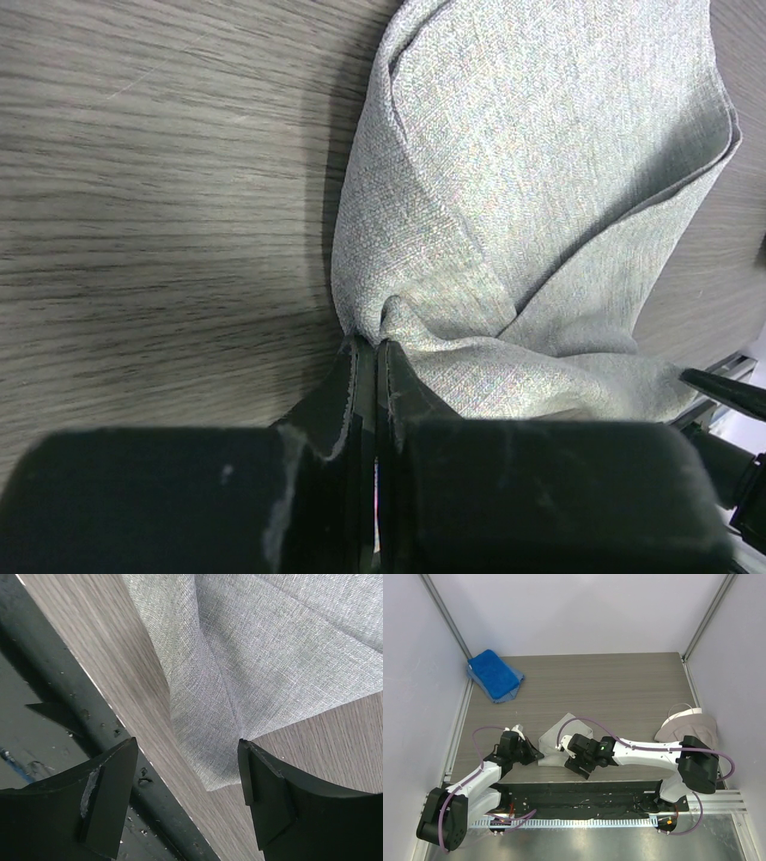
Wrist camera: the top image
Determine the distance from the napkin seen at (515, 179) to the spot at (68, 217). Use cm.
14.2 cm
The napkin seen at (515, 179): less than 41 cm from camera? Reply YES or NO.
YES
So how much further back is the spot at (333, 261) than the spot at (202, 99), then? Use cm.
3.5 cm
In this picture, how far from the camera is the spot at (65, 351)? Use cm.
10.0 cm
Guess how far the spot at (728, 361) is from the lens. Use cm.
56.1 cm
